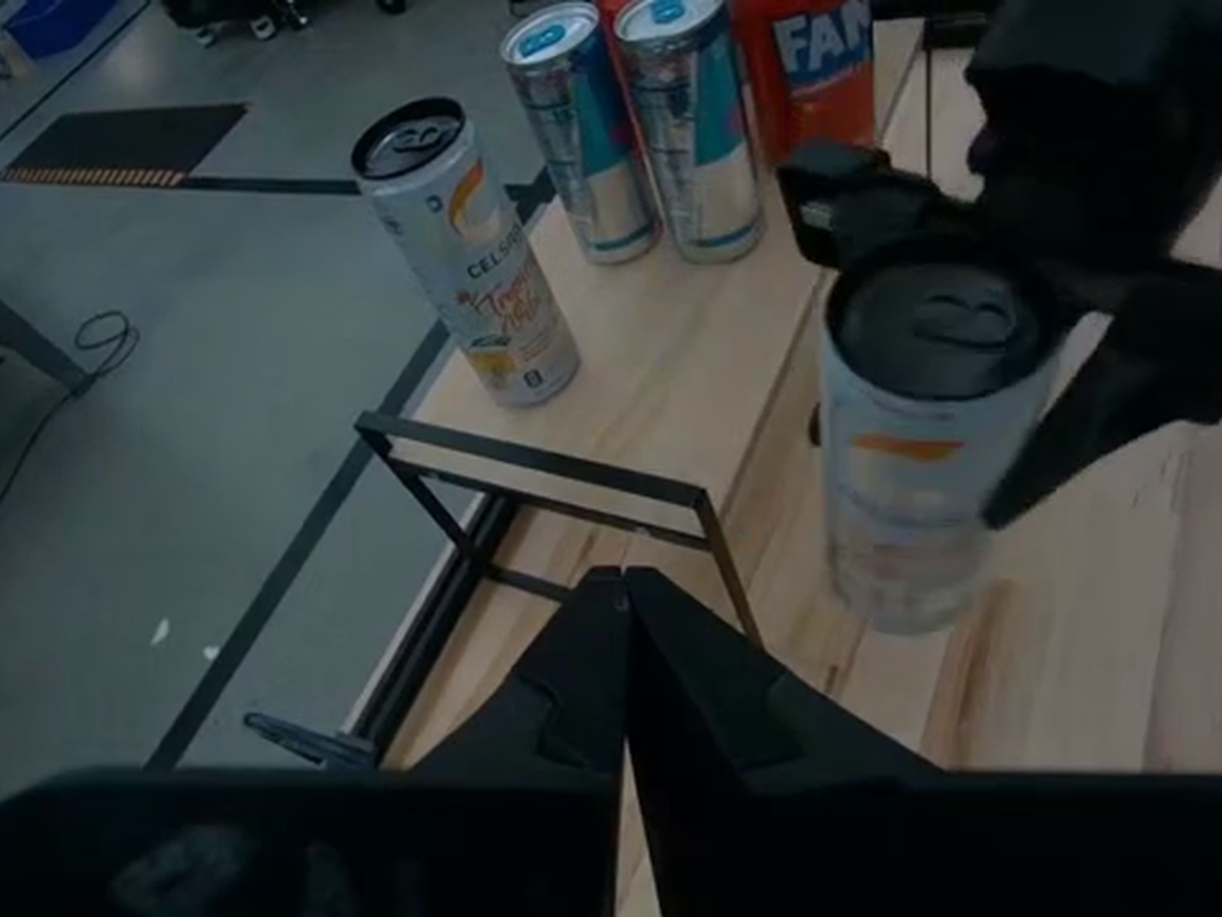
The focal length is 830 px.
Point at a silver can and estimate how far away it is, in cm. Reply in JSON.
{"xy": [436, 199], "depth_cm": 34.4}
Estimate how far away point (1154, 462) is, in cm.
46.6
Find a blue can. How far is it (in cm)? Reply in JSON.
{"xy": [719, 238], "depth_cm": 44.4}
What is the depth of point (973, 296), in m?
0.204
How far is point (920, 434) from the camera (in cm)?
20.7
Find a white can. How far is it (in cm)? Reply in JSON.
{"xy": [940, 342], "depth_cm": 20.1}
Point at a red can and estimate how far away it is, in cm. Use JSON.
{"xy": [787, 67], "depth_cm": 42.3}
